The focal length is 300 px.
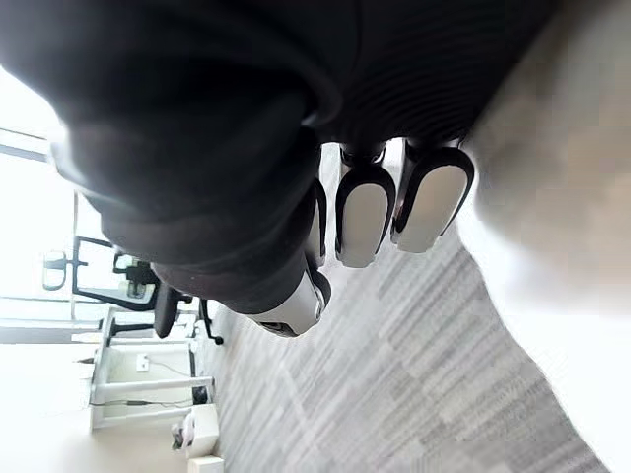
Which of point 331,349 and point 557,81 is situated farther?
point 331,349

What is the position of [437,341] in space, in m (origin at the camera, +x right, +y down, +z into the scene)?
(0.264, 0.190, 0.609)

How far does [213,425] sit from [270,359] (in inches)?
33.45

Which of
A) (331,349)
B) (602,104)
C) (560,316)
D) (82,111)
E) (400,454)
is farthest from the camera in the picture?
(331,349)

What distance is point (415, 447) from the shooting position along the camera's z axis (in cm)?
62.0

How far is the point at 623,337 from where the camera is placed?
0.242ft

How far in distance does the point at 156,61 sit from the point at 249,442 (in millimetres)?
1558

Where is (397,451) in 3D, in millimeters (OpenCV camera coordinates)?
(198, 450, 657)

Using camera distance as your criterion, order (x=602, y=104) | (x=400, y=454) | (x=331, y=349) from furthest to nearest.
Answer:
(x=331, y=349), (x=400, y=454), (x=602, y=104)

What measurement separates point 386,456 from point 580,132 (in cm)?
80.2

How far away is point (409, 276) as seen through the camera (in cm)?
68.3

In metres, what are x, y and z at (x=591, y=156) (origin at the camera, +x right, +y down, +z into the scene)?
(0.065, -0.021, 0.067)

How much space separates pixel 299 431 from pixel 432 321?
2.128 feet

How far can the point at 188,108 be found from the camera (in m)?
0.042

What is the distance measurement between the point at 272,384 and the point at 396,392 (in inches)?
25.56

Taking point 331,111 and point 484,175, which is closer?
point 331,111

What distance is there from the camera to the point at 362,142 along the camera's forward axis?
0.080 m

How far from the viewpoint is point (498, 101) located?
0.248 feet

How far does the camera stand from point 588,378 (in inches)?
3.40

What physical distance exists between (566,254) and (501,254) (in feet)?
0.057

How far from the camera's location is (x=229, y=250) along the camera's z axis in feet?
0.247

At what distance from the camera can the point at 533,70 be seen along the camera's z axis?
6.4 centimetres

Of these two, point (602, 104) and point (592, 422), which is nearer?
point (602, 104)
